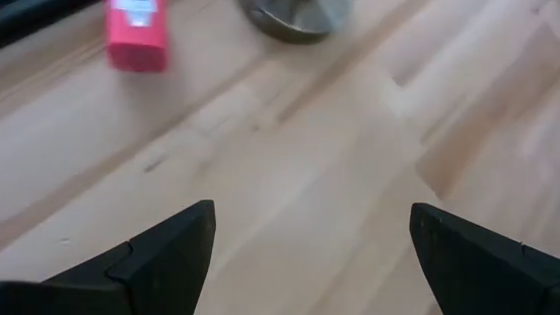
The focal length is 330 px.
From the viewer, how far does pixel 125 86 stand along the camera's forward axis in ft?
0.677

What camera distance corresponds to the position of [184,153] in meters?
0.208

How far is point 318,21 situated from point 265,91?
0.226ft

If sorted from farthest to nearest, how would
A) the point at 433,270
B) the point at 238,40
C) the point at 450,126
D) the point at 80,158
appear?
the point at 450,126
the point at 238,40
the point at 80,158
the point at 433,270

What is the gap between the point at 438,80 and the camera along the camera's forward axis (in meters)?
0.295

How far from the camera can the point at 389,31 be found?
28.9 centimetres

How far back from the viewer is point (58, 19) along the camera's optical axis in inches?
7.98

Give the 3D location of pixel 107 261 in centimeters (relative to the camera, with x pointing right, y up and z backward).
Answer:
(-3.6, -2.2, -6.7)

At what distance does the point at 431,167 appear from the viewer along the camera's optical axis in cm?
27.0

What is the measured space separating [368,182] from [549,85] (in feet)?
0.852

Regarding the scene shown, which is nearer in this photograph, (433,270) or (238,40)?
(433,270)

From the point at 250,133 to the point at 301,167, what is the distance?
0.143 ft

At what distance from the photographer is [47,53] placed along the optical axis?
19.6 cm

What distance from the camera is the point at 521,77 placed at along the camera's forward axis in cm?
33.4

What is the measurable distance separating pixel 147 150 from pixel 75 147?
1.53 inches

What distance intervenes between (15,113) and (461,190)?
1.046 feet

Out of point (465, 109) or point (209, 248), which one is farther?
point (465, 109)

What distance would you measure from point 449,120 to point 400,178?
0.081 meters

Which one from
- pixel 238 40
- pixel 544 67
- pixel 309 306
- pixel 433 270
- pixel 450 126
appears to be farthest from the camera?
pixel 544 67

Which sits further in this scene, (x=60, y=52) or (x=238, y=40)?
(x=238, y=40)

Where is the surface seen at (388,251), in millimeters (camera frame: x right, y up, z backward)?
(80, -69, -239)

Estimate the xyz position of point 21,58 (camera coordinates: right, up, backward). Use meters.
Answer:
(-0.150, 0.058, -0.191)

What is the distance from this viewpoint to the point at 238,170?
0.713ft
